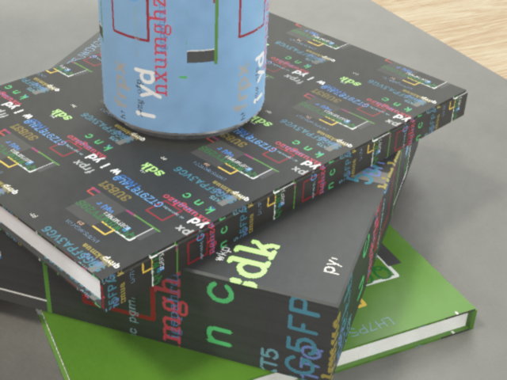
Input: What depth would a depth sensor at the camera report for pixel [134, 313]? [millimetres]
Output: 313
Input: What's the as-the-crow-flies distance from the book @ [199, 191] to pixel [280, 137]? [millimetres]
Output: 51
Input: What's the z-distance of the book @ [199, 191] from the camera? [millimetres]
Output: 313
Input: Under 800 millimetres from the camera, pixel [444, 274]?
Output: yes
Input: Can you tell me which is farther away, pixel [47, 63] or pixel [280, 137]?
Output: pixel [47, 63]
Input: Can you tell if pixel [460, 42] is closer to the camera than pixel [191, 340]?
Output: no
Input: For this image, determine the depth of pixel [459, 373]. [millimetres]
Output: 325
